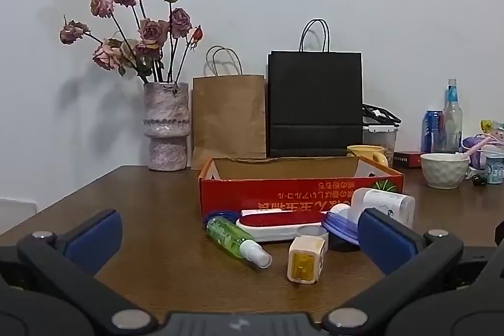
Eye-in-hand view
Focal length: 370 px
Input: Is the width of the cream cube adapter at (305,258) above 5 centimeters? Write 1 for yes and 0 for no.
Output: 0
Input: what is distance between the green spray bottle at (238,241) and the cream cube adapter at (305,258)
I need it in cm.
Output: 9.7 centimeters
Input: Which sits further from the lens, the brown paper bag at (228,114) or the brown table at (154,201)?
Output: the brown paper bag
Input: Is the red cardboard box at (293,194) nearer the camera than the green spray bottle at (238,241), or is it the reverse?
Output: the green spray bottle
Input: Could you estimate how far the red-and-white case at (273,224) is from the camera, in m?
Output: 0.481 meters
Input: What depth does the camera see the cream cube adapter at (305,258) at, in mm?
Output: 360 millimeters
